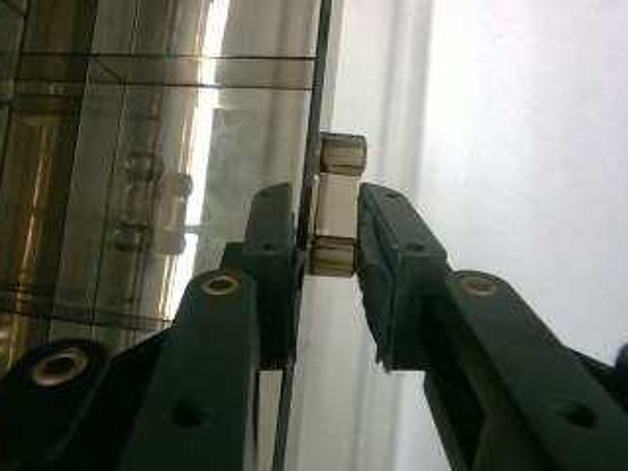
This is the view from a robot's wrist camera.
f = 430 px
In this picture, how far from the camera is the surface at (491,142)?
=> I'd estimate 153mm.
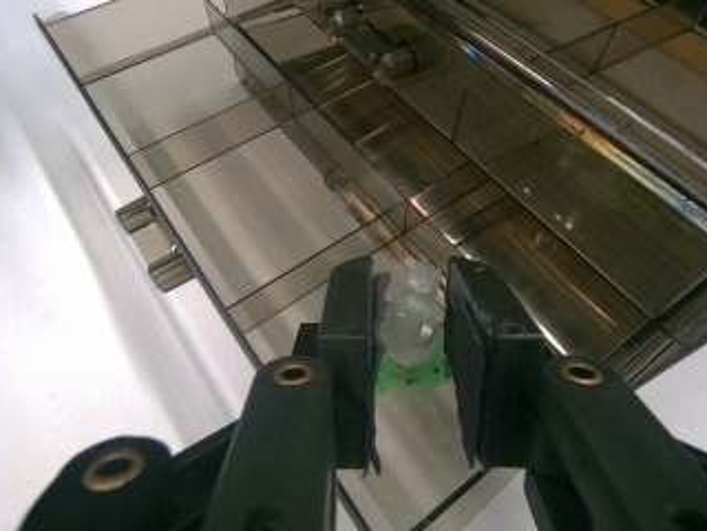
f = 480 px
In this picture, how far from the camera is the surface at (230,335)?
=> I'd estimate 181mm.
